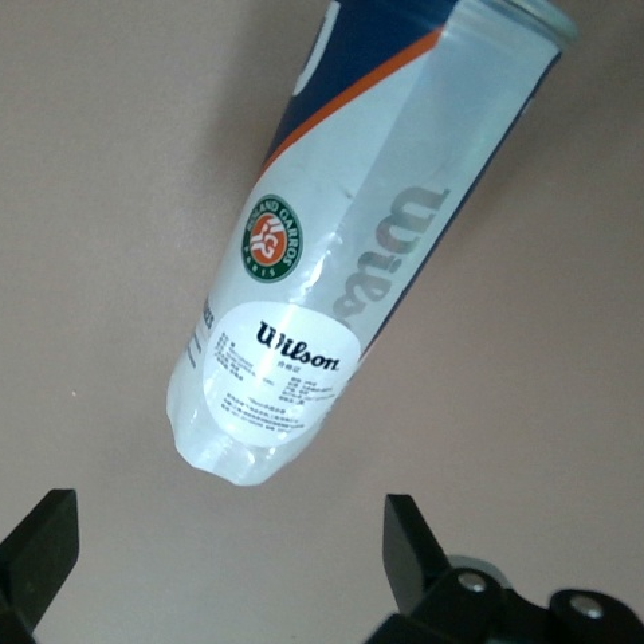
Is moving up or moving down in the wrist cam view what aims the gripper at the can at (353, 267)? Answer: Up, in its own frame.
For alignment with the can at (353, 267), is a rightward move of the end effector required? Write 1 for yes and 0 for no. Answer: 1
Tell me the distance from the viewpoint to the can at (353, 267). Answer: 6.9 inches from the camera.
